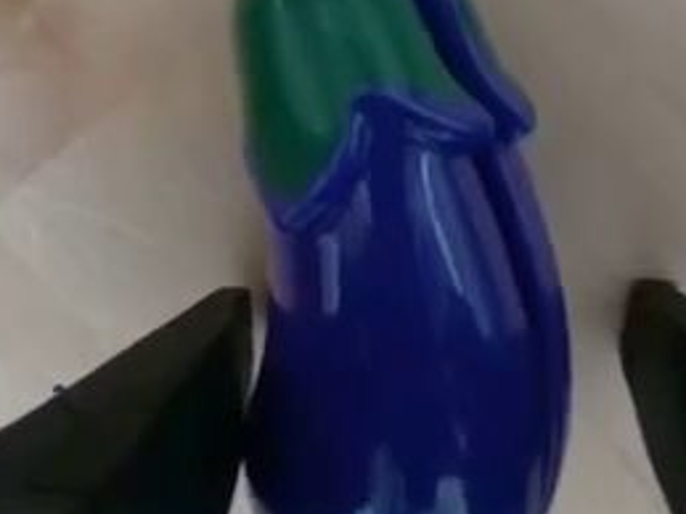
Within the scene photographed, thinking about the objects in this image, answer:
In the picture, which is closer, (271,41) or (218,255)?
(271,41)

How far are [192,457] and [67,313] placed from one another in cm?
3.6

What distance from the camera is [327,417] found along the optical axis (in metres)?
0.087

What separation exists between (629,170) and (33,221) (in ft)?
0.227

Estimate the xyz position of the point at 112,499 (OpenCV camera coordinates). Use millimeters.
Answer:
(-16, 17, 63)

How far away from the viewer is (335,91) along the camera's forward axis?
77 mm

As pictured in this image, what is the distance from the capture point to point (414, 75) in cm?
7.7

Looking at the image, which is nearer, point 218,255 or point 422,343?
point 422,343

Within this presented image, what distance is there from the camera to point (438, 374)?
8.3 centimetres

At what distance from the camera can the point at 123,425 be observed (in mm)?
70

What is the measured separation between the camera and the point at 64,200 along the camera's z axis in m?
0.101

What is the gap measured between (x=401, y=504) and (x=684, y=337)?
3.4 cm

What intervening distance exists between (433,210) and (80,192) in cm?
4.5

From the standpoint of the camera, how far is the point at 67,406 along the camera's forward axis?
7.3cm

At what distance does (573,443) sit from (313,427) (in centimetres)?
3.9

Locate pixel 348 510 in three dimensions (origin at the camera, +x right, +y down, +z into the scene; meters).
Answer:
(0.001, 0.025, 0.089)

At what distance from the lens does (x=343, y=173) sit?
0.079 meters

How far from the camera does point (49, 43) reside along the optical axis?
0.092 meters

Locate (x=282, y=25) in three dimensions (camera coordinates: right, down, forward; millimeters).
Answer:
(-6, -22, 78)

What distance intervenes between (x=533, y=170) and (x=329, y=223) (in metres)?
0.026
